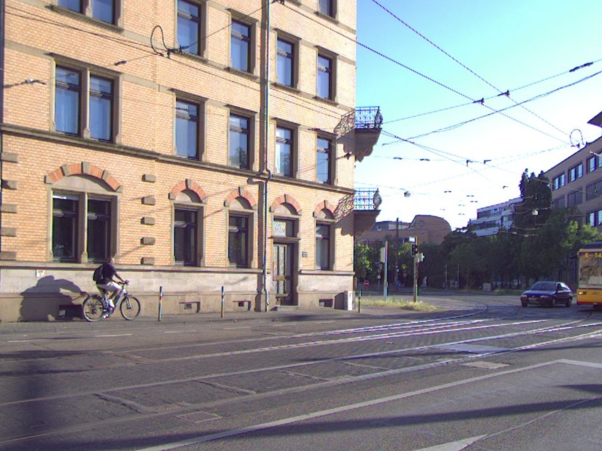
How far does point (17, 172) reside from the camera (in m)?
14.7

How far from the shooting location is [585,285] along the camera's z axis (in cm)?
2870

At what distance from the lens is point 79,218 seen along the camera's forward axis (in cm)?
1605

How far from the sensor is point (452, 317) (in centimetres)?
1948

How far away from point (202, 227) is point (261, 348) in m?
9.48

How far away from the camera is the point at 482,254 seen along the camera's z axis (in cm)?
7418

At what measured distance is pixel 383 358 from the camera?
32.0 feet

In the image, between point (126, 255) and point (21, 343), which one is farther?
point (126, 255)

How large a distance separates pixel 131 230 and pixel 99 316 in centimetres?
289

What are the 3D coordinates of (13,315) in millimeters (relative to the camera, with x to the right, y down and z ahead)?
(-7658, 2293, 14355)

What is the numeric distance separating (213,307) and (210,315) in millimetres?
2000

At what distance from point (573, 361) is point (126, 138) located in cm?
1333

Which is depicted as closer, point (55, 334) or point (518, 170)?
point (55, 334)

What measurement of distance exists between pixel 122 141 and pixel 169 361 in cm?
1008

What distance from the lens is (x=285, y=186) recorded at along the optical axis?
22.6m

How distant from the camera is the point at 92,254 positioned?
54.1ft

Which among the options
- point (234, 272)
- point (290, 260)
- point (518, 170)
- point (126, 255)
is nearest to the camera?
point (126, 255)

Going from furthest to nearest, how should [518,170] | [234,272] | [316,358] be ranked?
1. [518,170]
2. [234,272]
3. [316,358]

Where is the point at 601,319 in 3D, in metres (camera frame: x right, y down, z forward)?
(9.83, 3.02, 19.39)

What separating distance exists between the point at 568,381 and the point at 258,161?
1518 centimetres

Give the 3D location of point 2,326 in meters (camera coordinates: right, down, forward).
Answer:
(-7.13, 2.31, 12.85)

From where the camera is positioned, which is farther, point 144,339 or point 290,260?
point 290,260

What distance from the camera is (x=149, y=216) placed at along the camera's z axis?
1764cm
